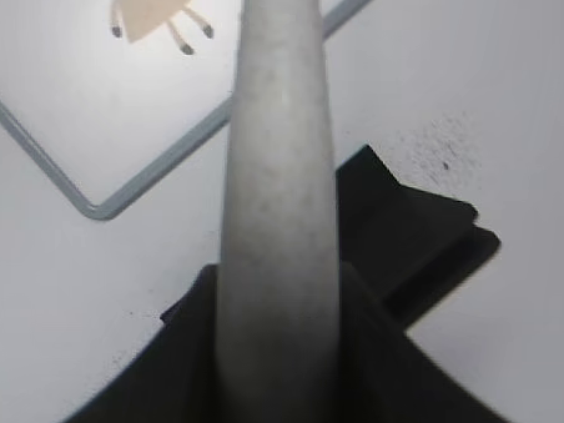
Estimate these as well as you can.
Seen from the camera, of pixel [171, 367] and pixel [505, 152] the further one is pixel [505, 152].
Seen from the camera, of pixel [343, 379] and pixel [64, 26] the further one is pixel [64, 26].
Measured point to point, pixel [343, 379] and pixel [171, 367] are 26mm apart.
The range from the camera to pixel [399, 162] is 357mm.
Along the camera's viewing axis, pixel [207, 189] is 353mm out.
